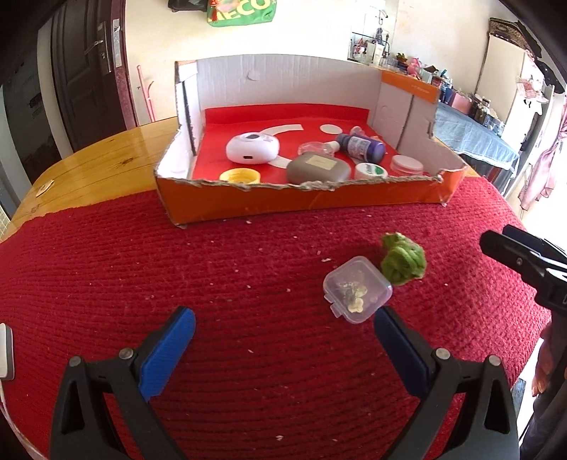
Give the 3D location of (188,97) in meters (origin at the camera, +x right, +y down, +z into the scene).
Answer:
(-0.099, -0.154, 0.171)

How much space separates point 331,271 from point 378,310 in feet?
0.117

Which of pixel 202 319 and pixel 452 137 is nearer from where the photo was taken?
pixel 202 319

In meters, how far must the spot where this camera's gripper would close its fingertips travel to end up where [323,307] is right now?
0.026

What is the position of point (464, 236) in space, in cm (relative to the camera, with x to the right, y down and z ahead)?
(17.9, -0.9, 16.0)

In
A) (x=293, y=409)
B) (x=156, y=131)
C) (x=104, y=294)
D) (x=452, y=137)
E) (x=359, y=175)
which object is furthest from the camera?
(x=452, y=137)

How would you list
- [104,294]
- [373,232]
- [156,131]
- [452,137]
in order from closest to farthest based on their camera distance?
[104,294] → [373,232] → [156,131] → [452,137]

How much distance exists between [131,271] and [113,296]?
0.022 meters

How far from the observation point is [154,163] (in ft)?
0.703

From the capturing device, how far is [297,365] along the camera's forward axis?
9.8cm

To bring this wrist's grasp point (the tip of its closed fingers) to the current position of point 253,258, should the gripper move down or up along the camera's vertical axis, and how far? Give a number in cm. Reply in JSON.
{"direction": "up", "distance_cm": 2.7}

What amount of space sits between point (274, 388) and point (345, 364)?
3.9cm

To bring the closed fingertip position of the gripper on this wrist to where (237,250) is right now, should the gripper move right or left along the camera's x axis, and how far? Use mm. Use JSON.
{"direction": "left", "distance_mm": 30}

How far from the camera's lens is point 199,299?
0.116m

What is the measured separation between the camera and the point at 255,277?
128 mm

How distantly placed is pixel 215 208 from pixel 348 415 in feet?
0.477

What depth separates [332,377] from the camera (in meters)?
0.094

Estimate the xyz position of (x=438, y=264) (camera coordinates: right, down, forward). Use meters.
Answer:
(0.121, 0.015, 0.139)

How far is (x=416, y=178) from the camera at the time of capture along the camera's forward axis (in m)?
0.122

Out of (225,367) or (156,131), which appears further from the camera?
(156,131)

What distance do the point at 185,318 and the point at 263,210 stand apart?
90 millimetres

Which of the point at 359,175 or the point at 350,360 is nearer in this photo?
the point at 350,360

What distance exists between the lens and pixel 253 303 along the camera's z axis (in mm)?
117

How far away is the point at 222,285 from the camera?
0.123m

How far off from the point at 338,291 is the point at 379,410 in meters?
0.073

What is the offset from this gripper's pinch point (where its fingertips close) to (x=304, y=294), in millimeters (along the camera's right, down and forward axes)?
(12, -6, -8)

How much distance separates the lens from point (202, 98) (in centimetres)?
22.7
